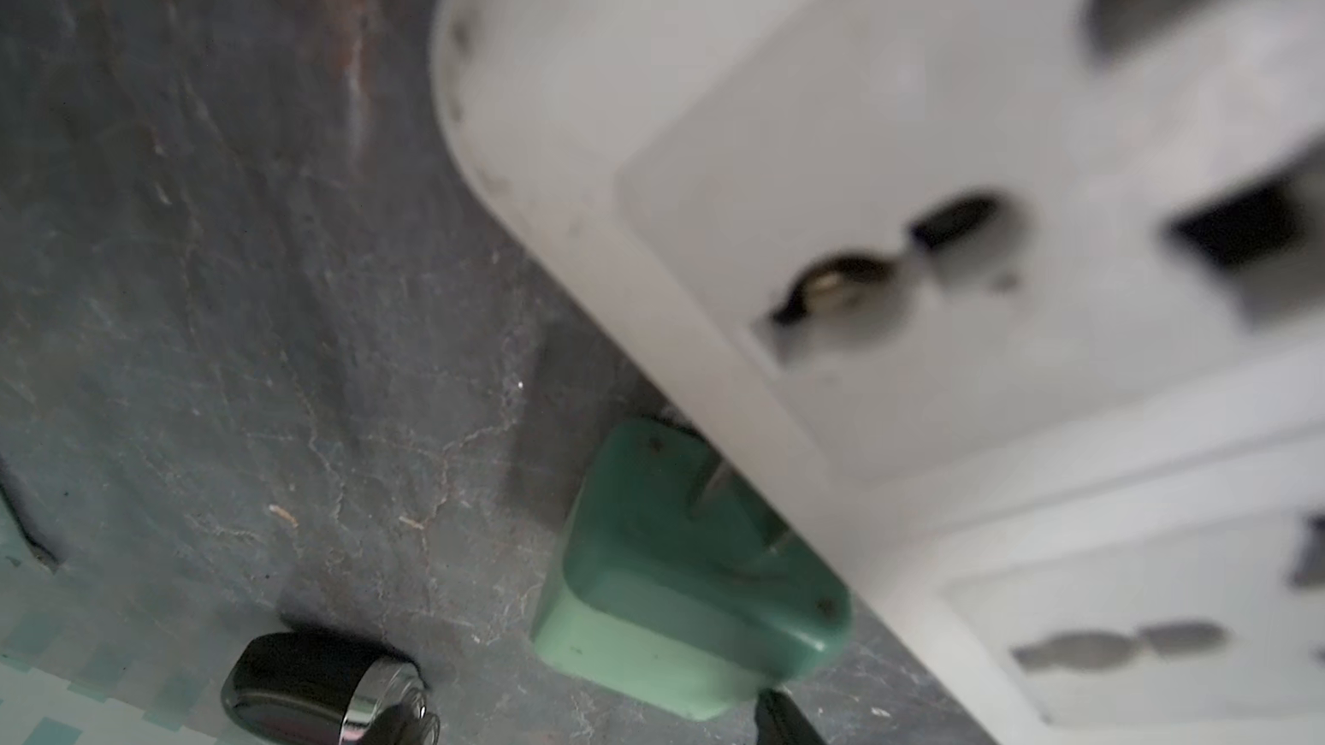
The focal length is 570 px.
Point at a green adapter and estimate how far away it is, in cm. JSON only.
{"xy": [695, 606], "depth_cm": 8.2}
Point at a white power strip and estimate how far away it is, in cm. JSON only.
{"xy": [975, 203], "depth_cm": 3.6}
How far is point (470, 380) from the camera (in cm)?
10.1
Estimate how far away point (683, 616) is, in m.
0.084
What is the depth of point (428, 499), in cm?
13.1
